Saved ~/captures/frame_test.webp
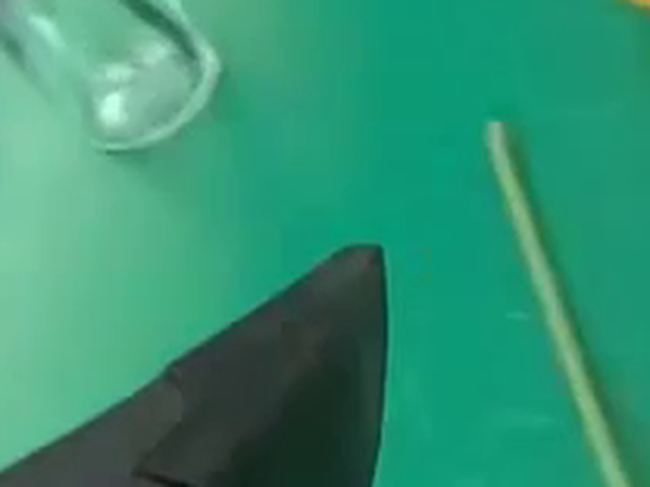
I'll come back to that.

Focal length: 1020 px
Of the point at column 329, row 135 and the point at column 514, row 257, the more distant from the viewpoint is the point at column 329, row 135.
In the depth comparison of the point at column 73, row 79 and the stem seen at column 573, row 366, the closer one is the stem seen at column 573, row 366.
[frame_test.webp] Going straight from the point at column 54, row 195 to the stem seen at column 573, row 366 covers 0.207 m.
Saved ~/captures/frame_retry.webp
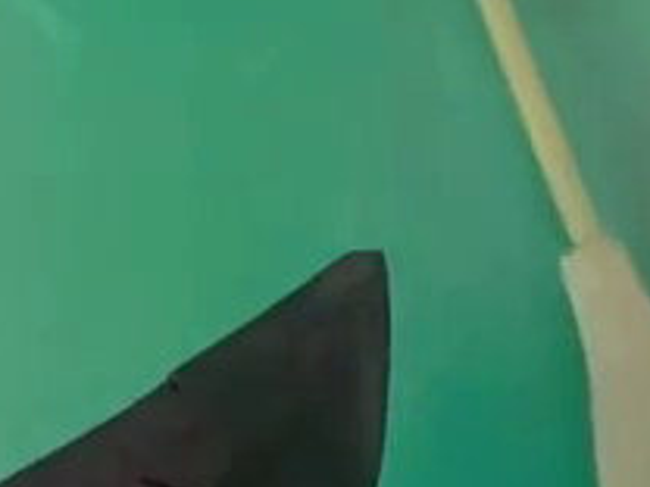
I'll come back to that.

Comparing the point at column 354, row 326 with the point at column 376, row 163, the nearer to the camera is the point at column 354, row 326.
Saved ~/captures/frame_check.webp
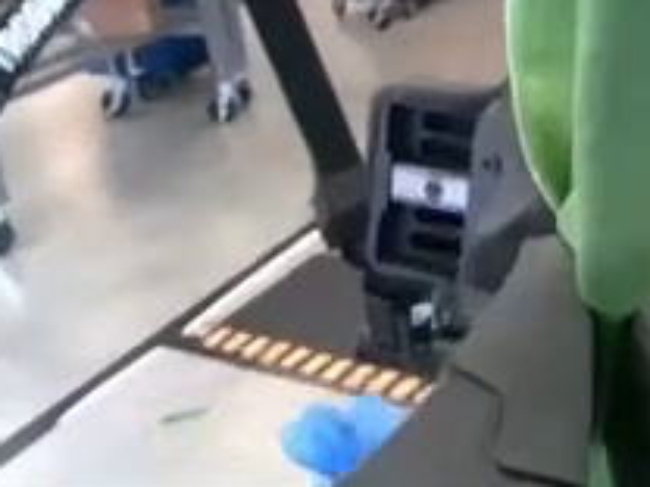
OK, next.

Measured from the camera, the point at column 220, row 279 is 2.953 m away.
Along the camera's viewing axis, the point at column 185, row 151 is 3.914 m out.
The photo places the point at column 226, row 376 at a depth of 2.489 m.
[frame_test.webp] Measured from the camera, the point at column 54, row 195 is 0.388 m away.
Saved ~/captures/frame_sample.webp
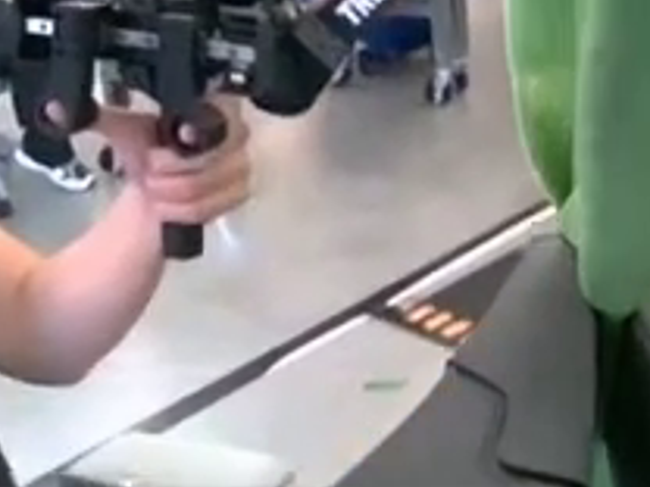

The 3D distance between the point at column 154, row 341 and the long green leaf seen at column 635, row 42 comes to 2.725 m.
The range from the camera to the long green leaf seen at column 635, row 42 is 0.079 m.
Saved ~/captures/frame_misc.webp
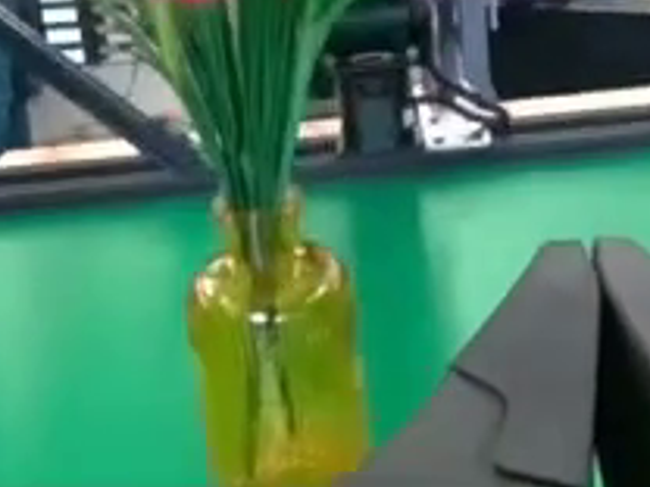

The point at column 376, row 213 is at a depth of 0.704 m.
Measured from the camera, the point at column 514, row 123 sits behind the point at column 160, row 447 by 0.337 m.
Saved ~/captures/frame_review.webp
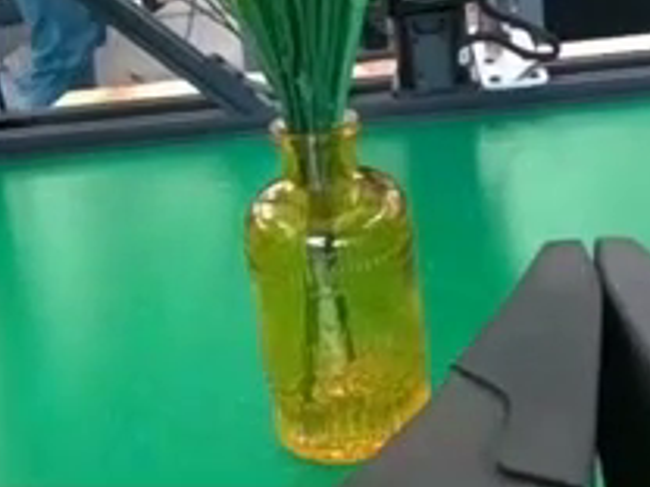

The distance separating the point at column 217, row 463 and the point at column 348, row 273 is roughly 0.097 m.
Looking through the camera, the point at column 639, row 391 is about 0.080 m away.
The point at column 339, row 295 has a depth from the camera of 0.373 m.
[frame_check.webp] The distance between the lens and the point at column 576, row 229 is 0.088 m.
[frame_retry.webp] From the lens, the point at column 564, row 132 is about 0.142 m away.
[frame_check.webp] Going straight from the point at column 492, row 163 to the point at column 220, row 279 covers 2.711 m.
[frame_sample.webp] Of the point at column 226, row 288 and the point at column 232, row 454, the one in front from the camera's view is the point at column 232, row 454.
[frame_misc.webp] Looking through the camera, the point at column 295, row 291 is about 0.379 m away.
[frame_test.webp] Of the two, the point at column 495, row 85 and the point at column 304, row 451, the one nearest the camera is the point at column 304, row 451.
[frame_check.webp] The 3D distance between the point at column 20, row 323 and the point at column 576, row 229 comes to 2.998 m.
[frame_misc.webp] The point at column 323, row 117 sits 0.822 m from the camera.
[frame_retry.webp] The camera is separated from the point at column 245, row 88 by 0.155 m.
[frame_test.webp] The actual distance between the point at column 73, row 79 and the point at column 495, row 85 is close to 0.156 m.
